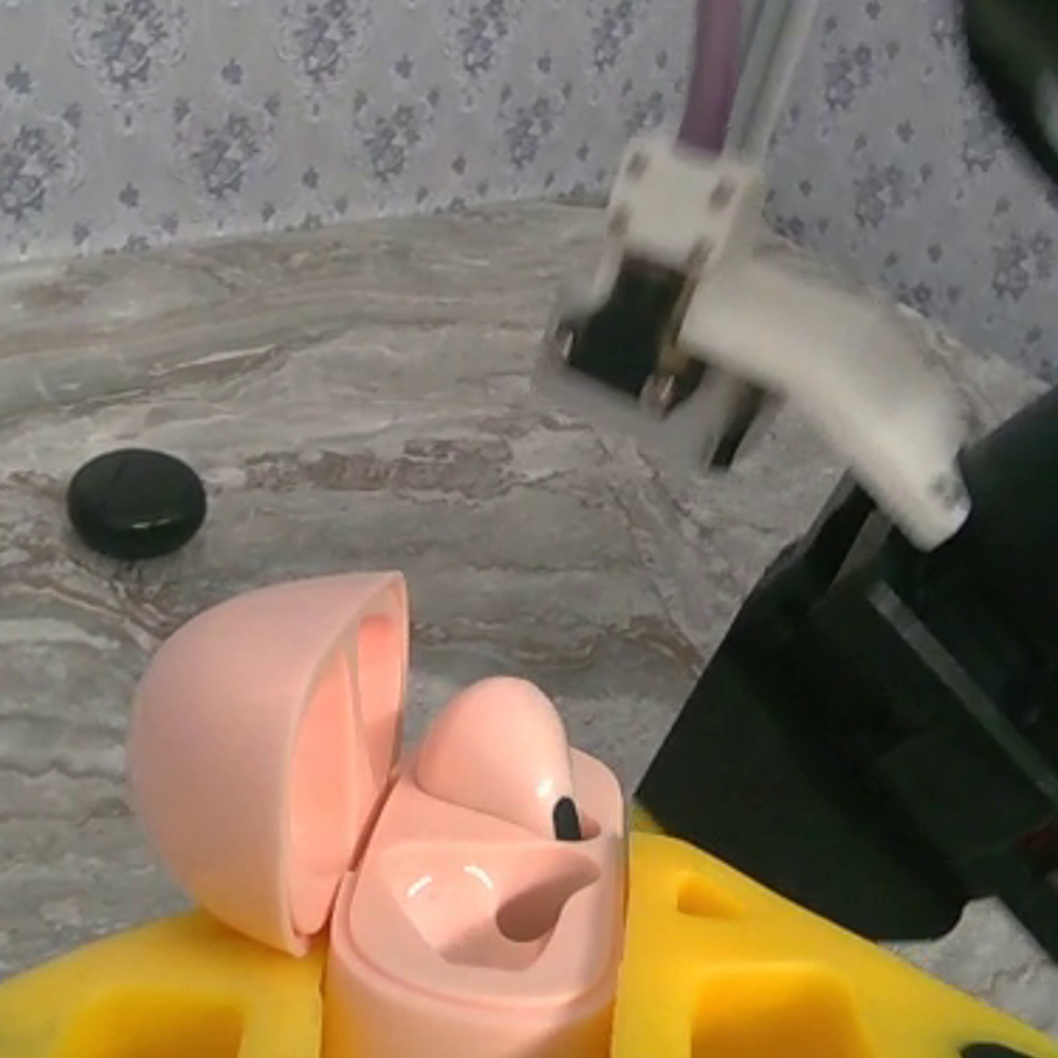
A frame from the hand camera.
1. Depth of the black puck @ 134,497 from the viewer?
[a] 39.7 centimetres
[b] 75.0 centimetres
[a]
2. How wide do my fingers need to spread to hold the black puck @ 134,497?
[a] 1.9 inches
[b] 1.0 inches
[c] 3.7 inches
[a]
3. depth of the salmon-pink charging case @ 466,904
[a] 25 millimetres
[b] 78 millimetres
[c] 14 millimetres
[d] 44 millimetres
[b]
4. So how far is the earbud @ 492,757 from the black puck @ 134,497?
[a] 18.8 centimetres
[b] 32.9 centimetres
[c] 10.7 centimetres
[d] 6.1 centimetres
[b]
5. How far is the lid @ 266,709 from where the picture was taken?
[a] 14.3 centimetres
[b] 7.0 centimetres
[b]
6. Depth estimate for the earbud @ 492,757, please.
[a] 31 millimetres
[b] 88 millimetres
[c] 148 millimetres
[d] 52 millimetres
[b]
